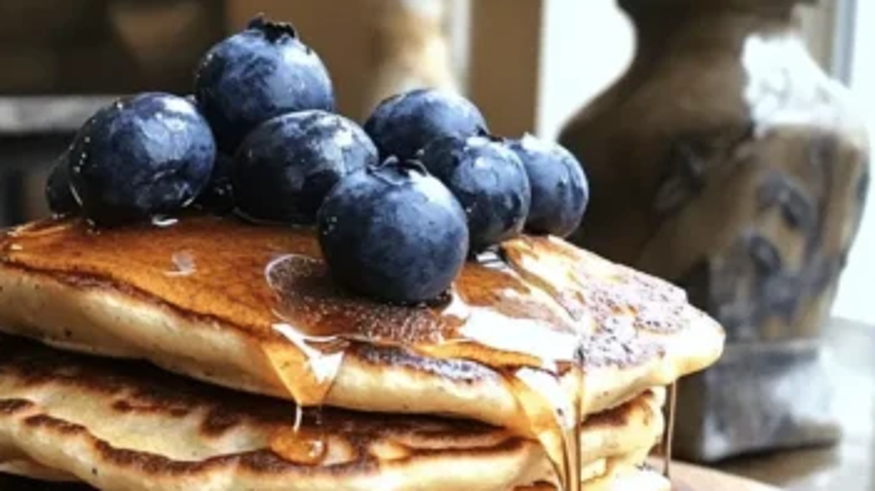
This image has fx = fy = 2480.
I'd like the distance from the camera to the spot at pixel [305, 484]. (in mm)
=> 278 millimeters.
I want to know how far the golden brown pancake at [310, 322] is from the camera. (in mm)
=> 282 millimeters.
Estimate the distance from the camera to the pile of blueberries at [322, 168]. (in mm)
=> 301 millimeters.
What is the distance between the camera and the spot at pixel [233, 85]? (in mm)
=> 315 millimeters.
I want to know how far the spot at pixel [474, 457] is from the camera. (in mm)
=> 282 millimeters.
